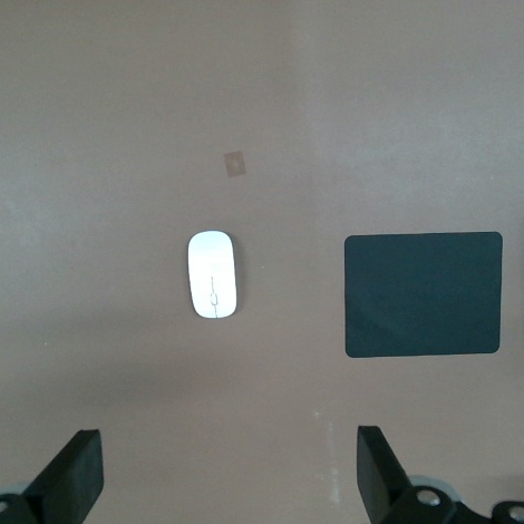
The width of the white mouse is 57 millimetres.
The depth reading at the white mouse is 553 millimetres.
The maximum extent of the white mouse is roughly 112 millimetres.
